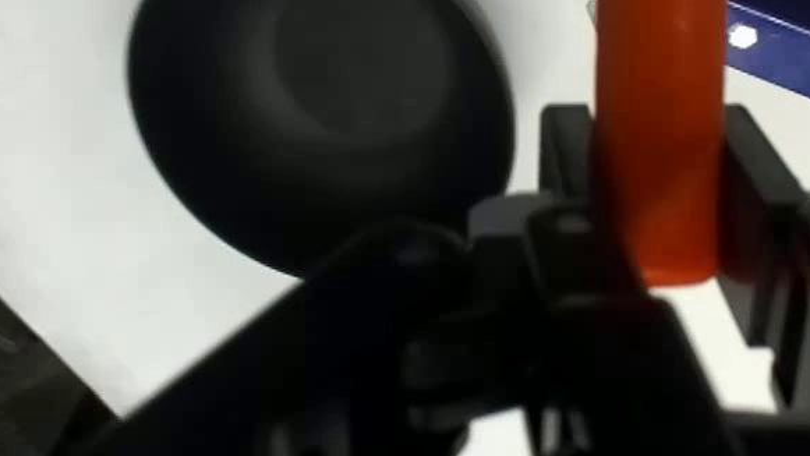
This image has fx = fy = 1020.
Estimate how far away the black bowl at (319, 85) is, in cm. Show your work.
Physical size ~ 17.0 cm
Edges: (142, 138), (486, 36)
Size in the image = sqrt((486 - 142)**2 + (138 - 36)**2) = 359 px
Distance from the camera = focal length * physical size / size in the image = 1020 * 17.0 / 359 = 48.3 cm
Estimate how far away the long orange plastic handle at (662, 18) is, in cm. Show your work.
Physical size ~ 1.9 cm
Edges: (597, 17), (723, 20)
Size in the image = sqrt((723 - 597)**2 + (20 - 17)**2) = 126 px
Distance from the camera = focal length * physical size / size in the image = 1020 * 1.9 / 126 = 15.4 cm
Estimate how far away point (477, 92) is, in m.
0.51
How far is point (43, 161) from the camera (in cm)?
57.4
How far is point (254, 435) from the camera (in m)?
0.09
